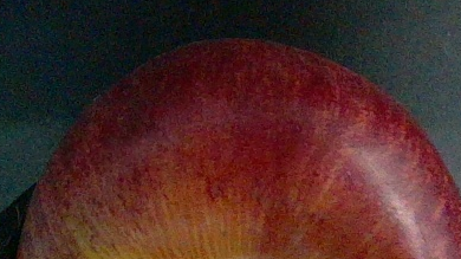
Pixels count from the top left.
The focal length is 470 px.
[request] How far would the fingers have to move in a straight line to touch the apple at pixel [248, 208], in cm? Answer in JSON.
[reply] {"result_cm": 4}
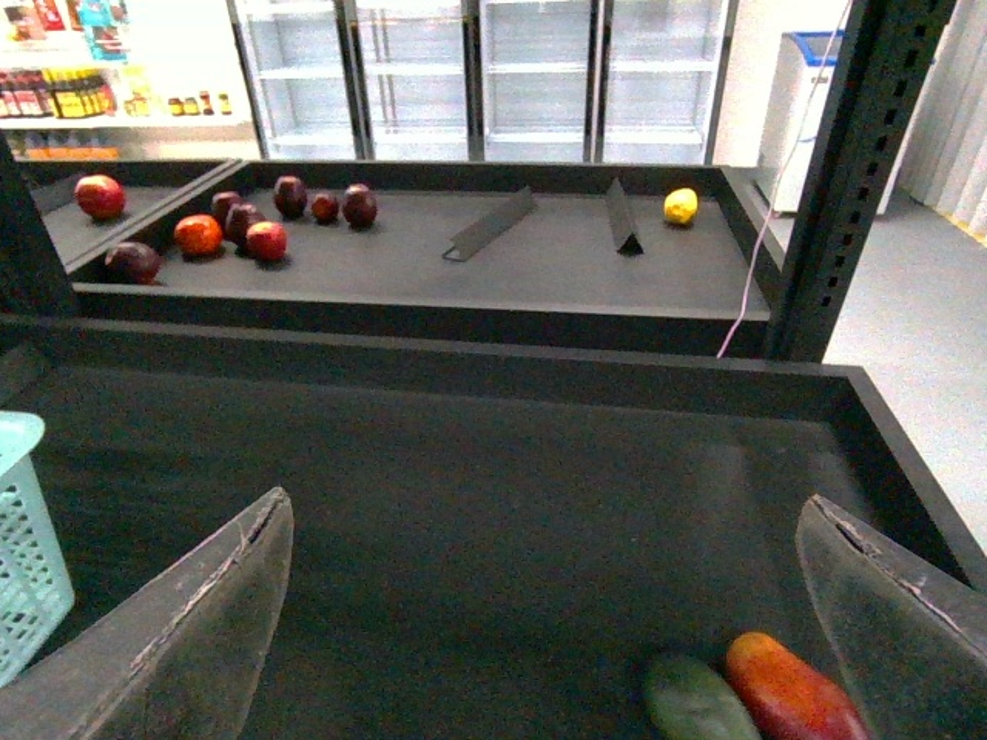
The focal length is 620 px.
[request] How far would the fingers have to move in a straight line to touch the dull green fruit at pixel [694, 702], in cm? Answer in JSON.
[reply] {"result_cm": 43}
